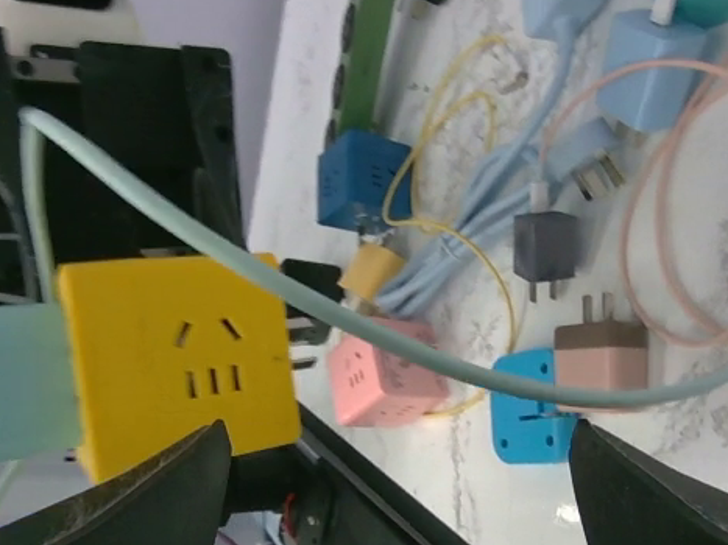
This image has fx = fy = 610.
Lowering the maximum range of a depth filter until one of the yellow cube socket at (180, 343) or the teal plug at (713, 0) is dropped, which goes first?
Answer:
the teal plug
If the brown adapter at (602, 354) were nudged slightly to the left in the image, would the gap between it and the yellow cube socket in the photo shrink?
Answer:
yes
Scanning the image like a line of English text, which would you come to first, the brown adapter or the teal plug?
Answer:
the brown adapter
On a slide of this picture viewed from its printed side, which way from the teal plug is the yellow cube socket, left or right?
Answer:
left
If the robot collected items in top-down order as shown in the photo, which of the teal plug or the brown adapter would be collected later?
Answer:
the brown adapter
